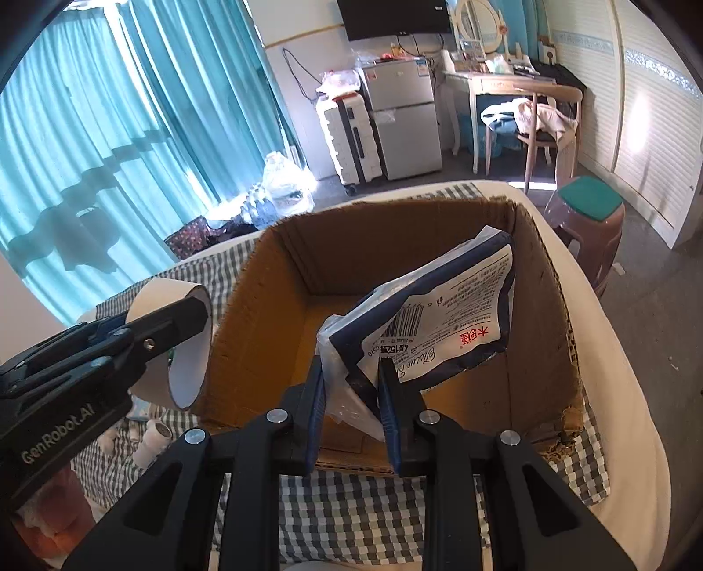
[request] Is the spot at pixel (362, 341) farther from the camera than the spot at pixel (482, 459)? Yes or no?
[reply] yes
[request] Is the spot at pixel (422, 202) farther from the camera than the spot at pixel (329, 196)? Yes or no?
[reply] no
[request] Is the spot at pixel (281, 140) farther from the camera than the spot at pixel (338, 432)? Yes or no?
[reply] yes
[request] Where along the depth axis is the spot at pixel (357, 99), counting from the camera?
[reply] 1.247 metres
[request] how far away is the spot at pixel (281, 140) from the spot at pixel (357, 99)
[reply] 0.774 metres
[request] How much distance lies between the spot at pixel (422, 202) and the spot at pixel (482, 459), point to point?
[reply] 0.228 metres
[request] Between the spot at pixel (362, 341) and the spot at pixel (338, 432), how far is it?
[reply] 0.228 metres
